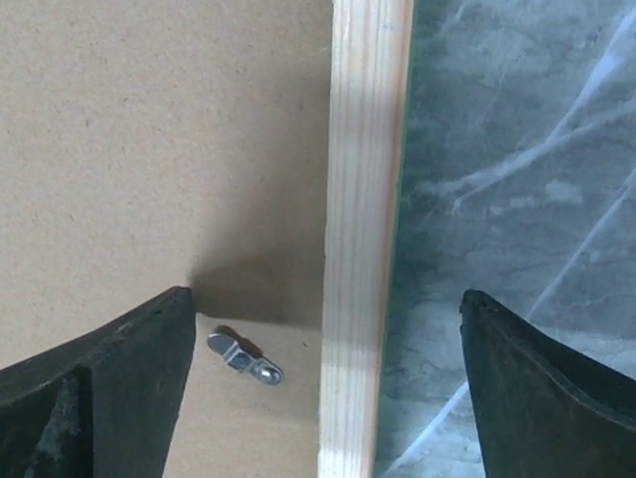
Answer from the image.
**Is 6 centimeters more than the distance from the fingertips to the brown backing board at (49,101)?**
no

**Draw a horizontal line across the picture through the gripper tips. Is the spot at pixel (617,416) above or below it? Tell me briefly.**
In the picture, the spot at pixel (617,416) is below the gripper tips.

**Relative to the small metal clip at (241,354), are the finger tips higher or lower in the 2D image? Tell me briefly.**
In the 2D image, the finger tips appear higher than the small metal clip at (241,354).

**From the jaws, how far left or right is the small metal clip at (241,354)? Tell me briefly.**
Maybe 2.5 centimeters left.

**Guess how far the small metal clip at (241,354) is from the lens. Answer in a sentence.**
It's 16.8 centimeters away.

